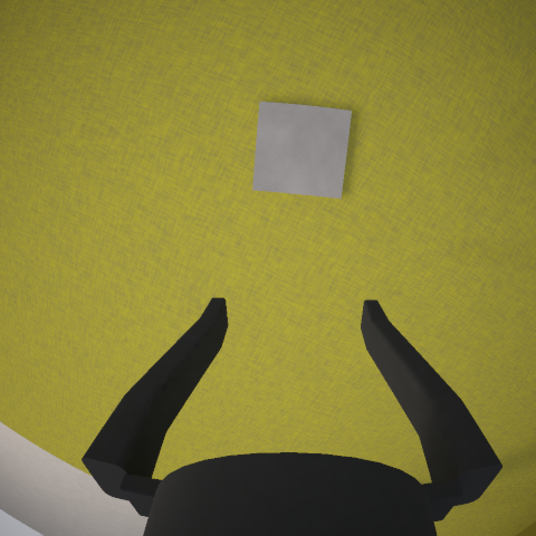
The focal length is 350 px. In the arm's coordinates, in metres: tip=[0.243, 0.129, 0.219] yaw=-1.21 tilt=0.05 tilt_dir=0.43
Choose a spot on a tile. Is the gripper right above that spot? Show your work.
Tile: at (300, 149)
Where the gripper would land: (296, 241)
Error right in the image ≈ 0.003 m
Error up in the image ≈ 0.076 m
Image right, in the arm's axes = (cos(yaw), sin(yaw)) = (cos(-1.21), sin(-1.21)) = (0.353, -0.936)
Image up, in the arm's axes = (-sin(yaw), cos(yaw)) = (0.936, 0.353)
Move = error right · image right + error up · image up = 0.003 · (0.353, -0.936) + 0.076 · (0.936, 0.353) = (0.072, 0.024) m
Target = tip + move = (0.243, 0.129) + (0.072, 0.024) = (0.315, 0.153) m
Distance to move = √(0.072² + 0.024²) = 0.076 m
Lined up (within 0.02 m)? 0.076 ≥ 0.02, so no
